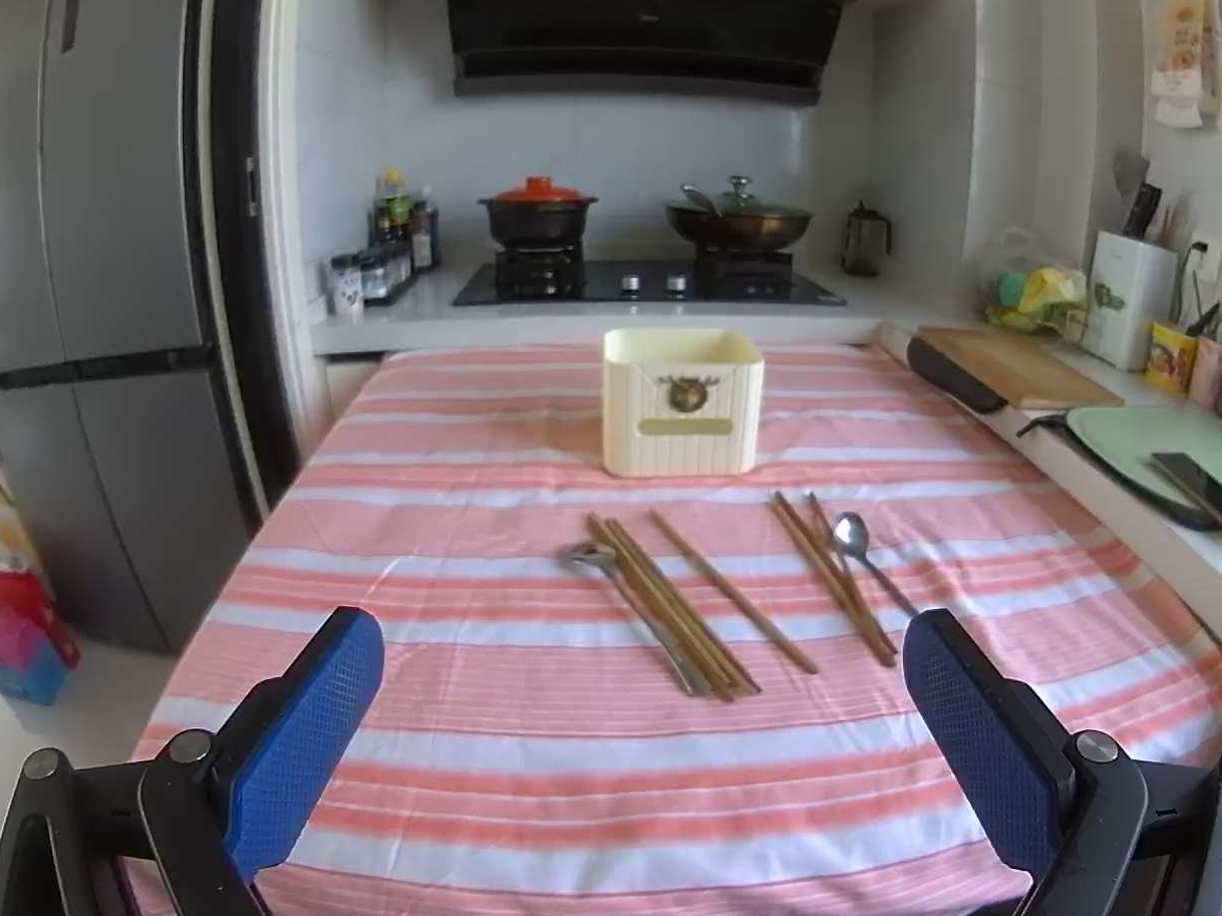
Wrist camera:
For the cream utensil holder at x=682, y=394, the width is 0.16 m.
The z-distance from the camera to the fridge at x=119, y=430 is 0.92 m.
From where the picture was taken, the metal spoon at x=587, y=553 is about 0.52 m away.
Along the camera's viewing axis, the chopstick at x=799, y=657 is 0.41 m out.
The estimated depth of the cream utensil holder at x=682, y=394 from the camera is 0.60 m.
